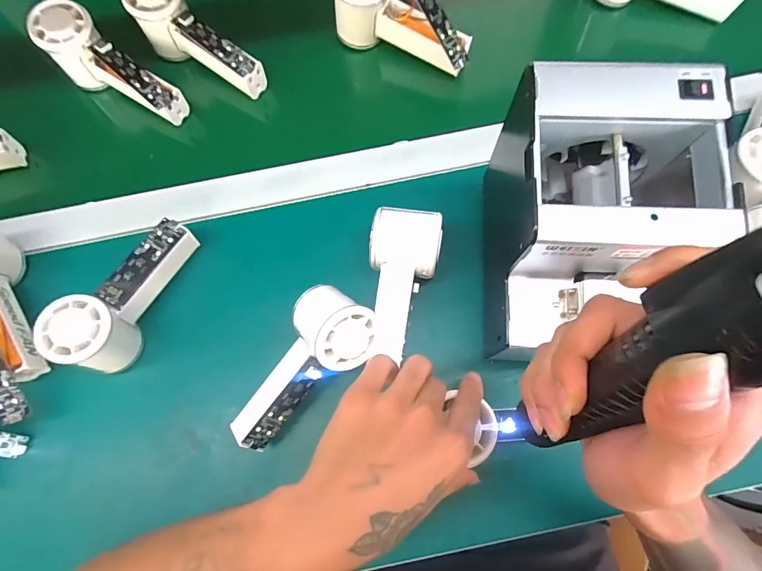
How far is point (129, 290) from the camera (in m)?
0.330
